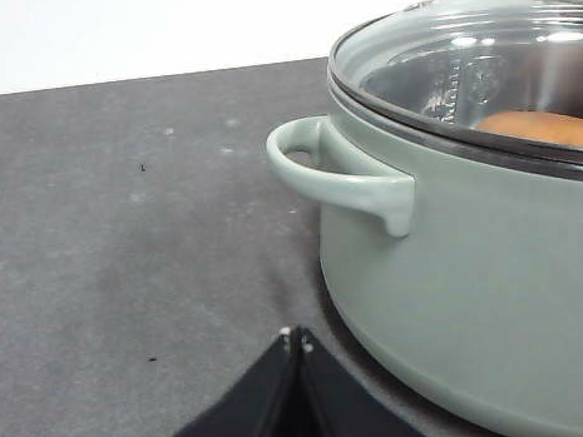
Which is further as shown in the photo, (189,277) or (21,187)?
(21,187)

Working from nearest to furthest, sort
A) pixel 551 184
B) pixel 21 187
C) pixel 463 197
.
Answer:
pixel 551 184
pixel 463 197
pixel 21 187

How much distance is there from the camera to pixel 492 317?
0.670ft

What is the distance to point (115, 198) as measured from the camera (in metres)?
0.47

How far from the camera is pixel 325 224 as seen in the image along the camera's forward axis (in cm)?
29.0

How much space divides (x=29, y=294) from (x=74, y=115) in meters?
0.33

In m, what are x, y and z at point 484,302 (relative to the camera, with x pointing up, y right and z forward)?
(-0.030, 0.069, 0.203)

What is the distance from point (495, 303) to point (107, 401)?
193 millimetres

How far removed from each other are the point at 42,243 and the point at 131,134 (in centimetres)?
20.4

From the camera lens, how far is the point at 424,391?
9.83 inches

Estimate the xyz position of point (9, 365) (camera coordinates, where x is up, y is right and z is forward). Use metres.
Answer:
(-0.079, -0.151, 0.307)

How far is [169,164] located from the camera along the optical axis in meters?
0.52

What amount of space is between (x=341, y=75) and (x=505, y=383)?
14.1 cm

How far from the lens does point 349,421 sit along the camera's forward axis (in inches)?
3.44

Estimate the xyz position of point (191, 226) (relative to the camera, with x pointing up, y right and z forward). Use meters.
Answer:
(-0.006, -0.075, 0.424)

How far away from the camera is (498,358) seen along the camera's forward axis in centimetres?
21.1

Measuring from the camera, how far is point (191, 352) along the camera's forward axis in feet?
1.01

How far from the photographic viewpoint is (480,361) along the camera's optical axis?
0.22 m

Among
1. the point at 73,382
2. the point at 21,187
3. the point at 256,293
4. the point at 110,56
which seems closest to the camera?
the point at 73,382

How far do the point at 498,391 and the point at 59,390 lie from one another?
21.2cm

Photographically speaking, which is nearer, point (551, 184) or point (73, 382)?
point (551, 184)

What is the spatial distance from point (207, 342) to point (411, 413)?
0.12 meters

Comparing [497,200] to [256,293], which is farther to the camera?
[256,293]
